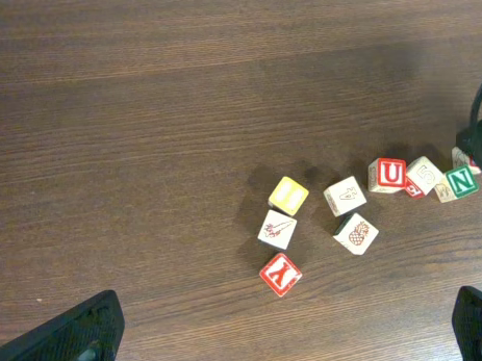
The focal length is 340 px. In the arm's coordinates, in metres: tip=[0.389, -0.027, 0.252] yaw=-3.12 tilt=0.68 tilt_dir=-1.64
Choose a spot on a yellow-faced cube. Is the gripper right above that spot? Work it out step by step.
Yellow-faced cube: pixel (287, 197)
Going straight down, the gripper lands at: (271, 277)
Offset right in the image ≈ 0.015 m
Offset up in the image ≈ 0.078 m
Image right, in the arm's axes = (cos(yaw), sin(yaw)) = (cos(-3.12), sin(-3.12)) = (-1.000, -0.022)
Image up, in the arm's axes = (-sin(yaw), cos(yaw)) = (0.022, -1.000)
Move = offset right × image right + offset up × image up = 0.015 × (-1.000, -0.022) + 0.078 × (0.022, -1.000) = (-0.013, -0.078) m
New position = tip + move = (0.389, -0.027) + (-0.013, -0.078) = (0.376, -0.105) m
Distance to move = √((-0.013)² + (-0.078)²) = 0.079 m
Lined up (within 0.02 m)? 0.079 ≥ 0.02, so no
